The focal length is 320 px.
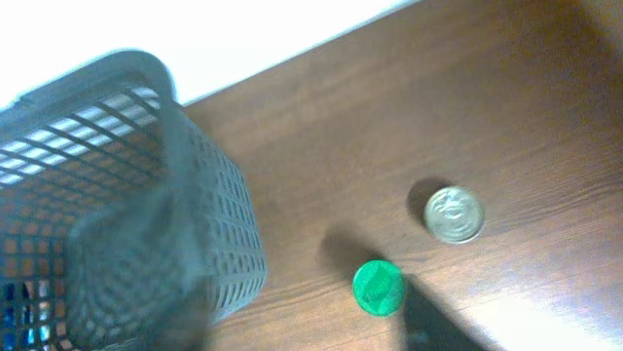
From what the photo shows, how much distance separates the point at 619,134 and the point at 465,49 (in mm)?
245

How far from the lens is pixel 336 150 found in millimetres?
528

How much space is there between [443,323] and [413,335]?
1.9cm

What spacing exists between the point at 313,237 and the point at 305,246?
2.0cm

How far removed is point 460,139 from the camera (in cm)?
48.6

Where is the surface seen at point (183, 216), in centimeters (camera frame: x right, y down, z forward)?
(-9.7, 3.3, 24.3)

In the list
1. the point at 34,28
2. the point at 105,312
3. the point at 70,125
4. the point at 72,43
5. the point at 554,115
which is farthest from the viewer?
the point at 105,312

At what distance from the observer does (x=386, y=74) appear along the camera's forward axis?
0.54 m

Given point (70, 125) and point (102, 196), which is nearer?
point (70, 125)

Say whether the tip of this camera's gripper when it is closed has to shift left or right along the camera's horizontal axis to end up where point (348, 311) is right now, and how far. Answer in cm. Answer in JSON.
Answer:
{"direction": "right", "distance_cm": 5.8}

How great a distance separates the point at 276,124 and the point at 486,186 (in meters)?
0.35

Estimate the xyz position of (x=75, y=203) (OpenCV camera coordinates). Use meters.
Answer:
(-0.391, 0.048, 0.524)

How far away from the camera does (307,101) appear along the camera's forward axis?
0.56m

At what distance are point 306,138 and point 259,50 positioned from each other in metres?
0.18

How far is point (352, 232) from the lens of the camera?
488mm

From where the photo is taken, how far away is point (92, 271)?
0.55 meters

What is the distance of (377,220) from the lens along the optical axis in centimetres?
48.4

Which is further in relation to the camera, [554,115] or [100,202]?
[100,202]

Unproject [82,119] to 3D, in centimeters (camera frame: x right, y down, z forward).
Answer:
(-26.5, -6.4, 36.6)

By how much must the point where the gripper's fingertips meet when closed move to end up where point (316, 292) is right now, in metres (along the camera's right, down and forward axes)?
(0.013, 0.144, 0.382)

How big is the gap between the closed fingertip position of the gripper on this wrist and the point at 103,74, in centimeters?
33.6

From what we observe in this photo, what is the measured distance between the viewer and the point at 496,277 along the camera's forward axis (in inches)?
16.86

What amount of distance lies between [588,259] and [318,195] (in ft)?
1.23

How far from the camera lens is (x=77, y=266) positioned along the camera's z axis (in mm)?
557

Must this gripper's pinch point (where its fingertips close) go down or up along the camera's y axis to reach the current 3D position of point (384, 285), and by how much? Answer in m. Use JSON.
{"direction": "down", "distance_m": 0.099}

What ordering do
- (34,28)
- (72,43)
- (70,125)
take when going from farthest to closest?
(72,43), (34,28), (70,125)
